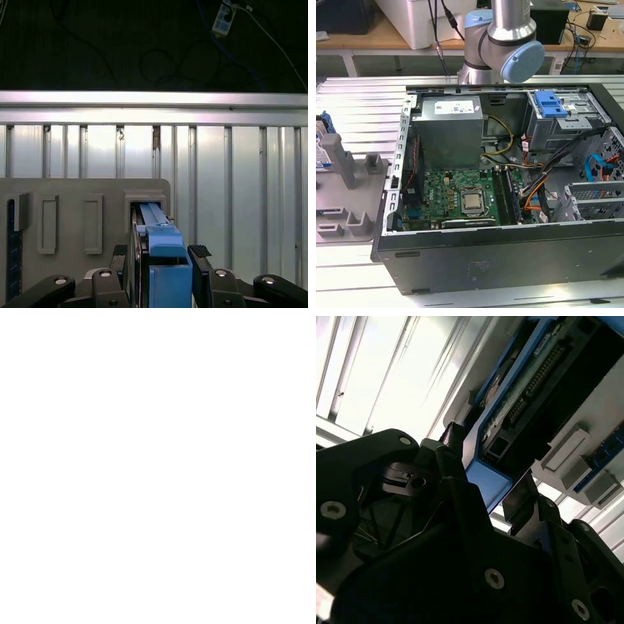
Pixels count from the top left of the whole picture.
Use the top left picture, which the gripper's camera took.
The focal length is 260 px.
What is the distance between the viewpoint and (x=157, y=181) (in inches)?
10.70

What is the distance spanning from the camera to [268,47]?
1167mm

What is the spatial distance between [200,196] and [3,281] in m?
0.227

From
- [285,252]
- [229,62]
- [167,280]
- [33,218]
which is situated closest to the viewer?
[167,280]

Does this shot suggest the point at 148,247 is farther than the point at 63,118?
No

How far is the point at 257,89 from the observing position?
3.788 feet

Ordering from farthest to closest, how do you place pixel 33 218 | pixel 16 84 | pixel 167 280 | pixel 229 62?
pixel 229 62 → pixel 16 84 → pixel 33 218 → pixel 167 280

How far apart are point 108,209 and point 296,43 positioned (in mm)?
1280

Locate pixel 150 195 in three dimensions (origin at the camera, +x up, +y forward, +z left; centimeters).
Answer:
(-3.9, 24.1, 0.3)

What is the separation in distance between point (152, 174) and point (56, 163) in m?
0.105

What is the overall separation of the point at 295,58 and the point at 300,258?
1148mm

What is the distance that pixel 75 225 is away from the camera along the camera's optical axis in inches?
10.23

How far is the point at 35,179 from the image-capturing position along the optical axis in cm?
26.0

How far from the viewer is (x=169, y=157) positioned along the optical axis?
282mm

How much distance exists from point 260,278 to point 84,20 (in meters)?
1.239

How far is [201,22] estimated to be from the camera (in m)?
1.145

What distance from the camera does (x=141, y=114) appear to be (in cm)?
28.2

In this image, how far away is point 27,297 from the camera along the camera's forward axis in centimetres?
8.9

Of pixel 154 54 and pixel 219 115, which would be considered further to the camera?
pixel 154 54

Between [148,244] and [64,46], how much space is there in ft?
3.813

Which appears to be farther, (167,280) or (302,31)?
(302,31)

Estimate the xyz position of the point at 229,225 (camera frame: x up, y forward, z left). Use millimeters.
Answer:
(-80, 285, -84)

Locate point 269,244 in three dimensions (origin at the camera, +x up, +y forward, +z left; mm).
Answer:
(-101, 286, -129)
